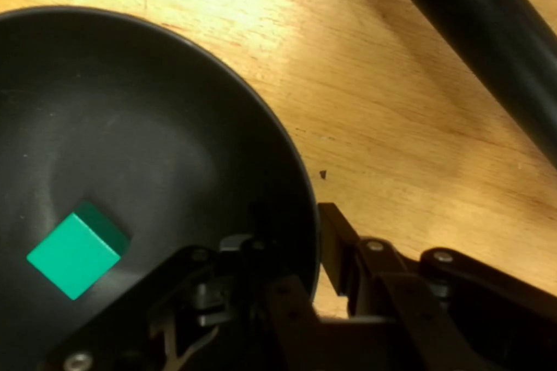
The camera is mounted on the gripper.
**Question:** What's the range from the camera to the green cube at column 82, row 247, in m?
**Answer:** 0.183

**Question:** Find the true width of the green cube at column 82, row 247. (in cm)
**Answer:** 3.8

